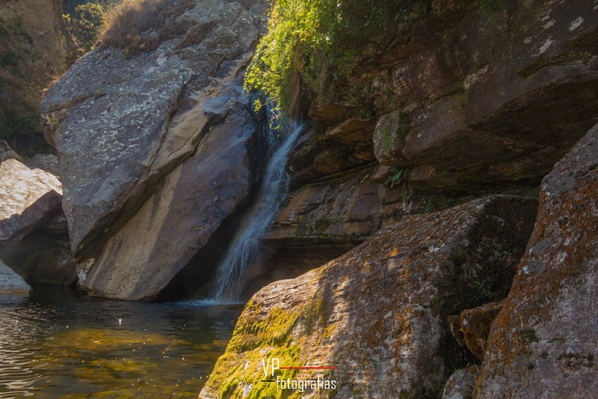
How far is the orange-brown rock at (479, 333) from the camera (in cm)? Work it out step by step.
Endpoints: (501, 301), (479, 359)
Actual size: about 38.1 cm
Size in the image = sqrt((501 - 479)^2 + (359 - 301)^2) = 62 px
Focal length: about 420 px
Depth = focal length * actual size / size in the image = 420 * 38.1 / 62 = 258.1 cm
